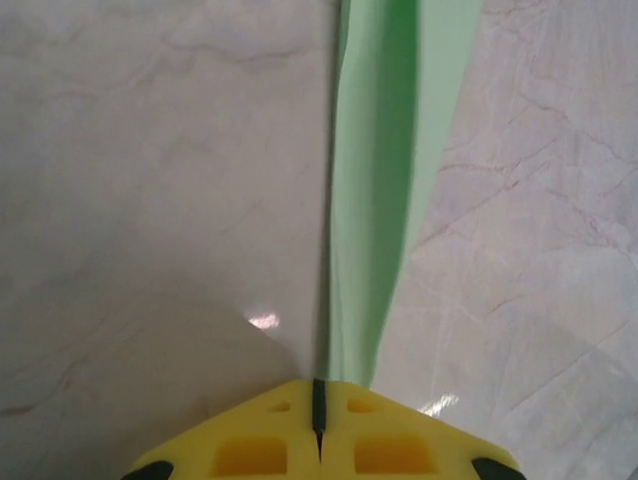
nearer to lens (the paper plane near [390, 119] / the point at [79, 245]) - the point at [79, 245]
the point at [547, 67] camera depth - 13.8cm
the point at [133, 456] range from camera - 7.5cm
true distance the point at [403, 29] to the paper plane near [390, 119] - 1.9cm
